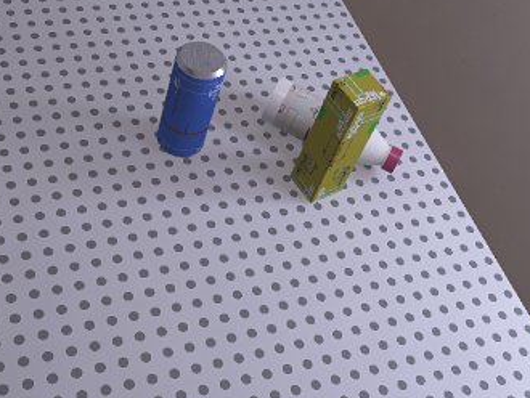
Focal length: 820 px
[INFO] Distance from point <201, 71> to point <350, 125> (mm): 157 millimetres
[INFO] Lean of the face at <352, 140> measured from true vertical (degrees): 0°
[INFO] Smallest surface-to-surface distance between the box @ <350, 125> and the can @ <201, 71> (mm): 103 millimetres
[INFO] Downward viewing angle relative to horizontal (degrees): 51°
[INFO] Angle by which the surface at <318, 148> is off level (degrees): 90°
